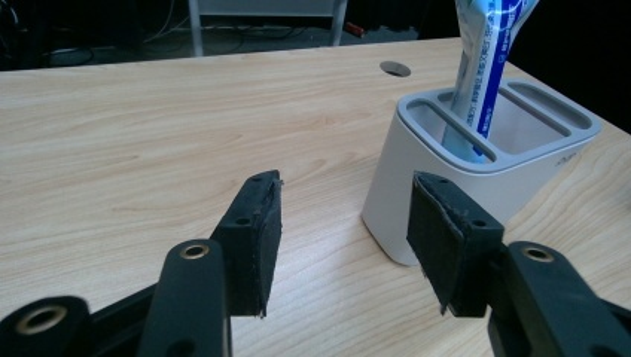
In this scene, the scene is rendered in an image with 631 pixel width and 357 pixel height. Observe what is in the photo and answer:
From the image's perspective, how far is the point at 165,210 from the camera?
261mm

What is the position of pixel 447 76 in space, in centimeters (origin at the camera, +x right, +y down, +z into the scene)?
(20.7, -16.1, 50.7)

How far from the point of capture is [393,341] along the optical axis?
0.708 ft

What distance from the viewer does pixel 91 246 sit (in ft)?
0.755

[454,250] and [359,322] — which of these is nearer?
[454,250]

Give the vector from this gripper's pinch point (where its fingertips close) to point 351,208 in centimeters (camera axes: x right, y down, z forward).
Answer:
(2.3, 2.0, 17.7)

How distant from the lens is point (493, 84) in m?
0.192

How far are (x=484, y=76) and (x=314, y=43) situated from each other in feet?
6.356

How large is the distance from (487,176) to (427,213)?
0.355ft

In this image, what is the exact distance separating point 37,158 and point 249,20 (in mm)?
1926

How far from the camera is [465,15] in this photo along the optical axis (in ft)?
0.627

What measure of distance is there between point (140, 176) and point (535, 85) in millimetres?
340

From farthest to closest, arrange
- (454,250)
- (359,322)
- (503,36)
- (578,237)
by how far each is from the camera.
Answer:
(578,237) > (359,322) > (503,36) > (454,250)

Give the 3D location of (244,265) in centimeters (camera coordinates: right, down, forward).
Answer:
(-1.6, 2.0, 7.5)

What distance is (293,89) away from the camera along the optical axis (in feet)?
1.352

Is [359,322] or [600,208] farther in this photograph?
[600,208]

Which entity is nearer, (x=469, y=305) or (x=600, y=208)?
(x=469, y=305)

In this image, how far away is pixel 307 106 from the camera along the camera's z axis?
1.287 feet

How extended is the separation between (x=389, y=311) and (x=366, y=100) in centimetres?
27.6

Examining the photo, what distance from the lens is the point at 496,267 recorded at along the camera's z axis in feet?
0.232

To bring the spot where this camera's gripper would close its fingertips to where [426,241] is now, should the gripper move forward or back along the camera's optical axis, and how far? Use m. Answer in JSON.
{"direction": "back", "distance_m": 0.022}

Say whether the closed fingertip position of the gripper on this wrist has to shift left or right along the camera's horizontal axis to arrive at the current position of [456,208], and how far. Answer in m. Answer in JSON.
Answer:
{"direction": "right", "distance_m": 0.025}

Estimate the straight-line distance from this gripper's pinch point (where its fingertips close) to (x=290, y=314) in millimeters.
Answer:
137

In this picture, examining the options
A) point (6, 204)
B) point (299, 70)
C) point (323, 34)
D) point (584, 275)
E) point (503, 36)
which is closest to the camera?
point (503, 36)

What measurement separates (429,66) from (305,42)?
5.262 feet

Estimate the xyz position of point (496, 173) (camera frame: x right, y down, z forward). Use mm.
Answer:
(100, -3, 179)

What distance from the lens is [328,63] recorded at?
477 mm
